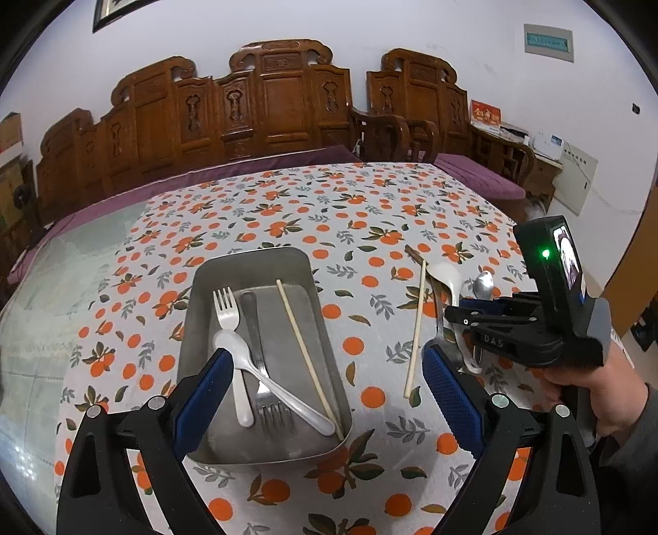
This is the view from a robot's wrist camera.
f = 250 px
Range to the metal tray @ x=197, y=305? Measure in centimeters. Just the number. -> 23.1
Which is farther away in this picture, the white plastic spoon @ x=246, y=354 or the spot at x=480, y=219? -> spot at x=480, y=219
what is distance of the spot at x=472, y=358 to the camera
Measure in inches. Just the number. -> 8.9
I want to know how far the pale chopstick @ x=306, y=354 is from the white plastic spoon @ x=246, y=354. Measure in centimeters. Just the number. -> 5.6
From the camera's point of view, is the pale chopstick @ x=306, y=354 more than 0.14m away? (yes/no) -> Yes.
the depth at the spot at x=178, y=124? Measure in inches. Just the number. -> 36.6
